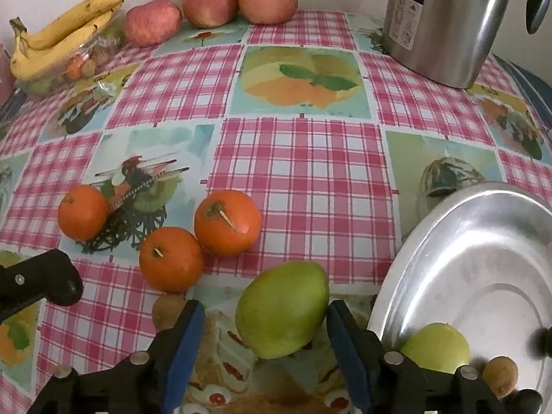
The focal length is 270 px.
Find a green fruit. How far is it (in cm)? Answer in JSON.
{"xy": [280, 312], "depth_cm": 11.2}
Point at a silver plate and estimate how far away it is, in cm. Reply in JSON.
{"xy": [491, 264], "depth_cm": 13.7}
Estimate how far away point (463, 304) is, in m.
0.132
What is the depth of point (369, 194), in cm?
16.4
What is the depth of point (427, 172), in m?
0.167
